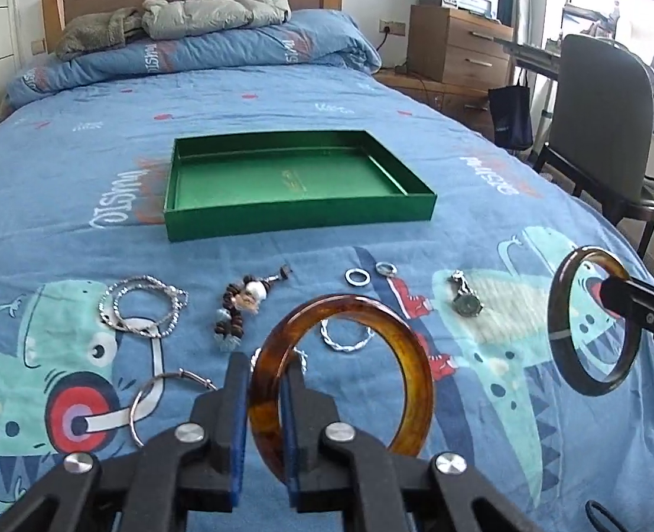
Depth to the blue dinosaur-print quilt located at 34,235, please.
32.7 cm.
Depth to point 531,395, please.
25.7 cm.
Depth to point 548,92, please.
163.2 cm.
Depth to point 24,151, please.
54.8 cm.
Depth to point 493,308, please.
32.7 cm.
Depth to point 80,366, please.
22.6 cm.
